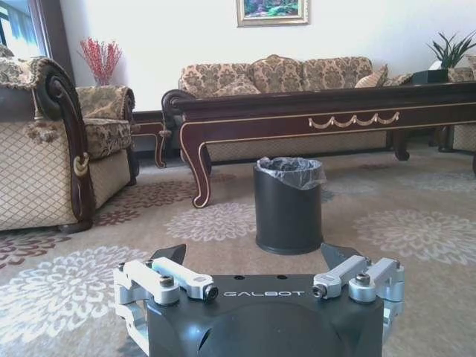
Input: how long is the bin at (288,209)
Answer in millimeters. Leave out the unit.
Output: 318
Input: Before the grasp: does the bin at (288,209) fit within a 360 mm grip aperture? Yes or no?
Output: yes
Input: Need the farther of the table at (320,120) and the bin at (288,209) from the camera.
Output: table
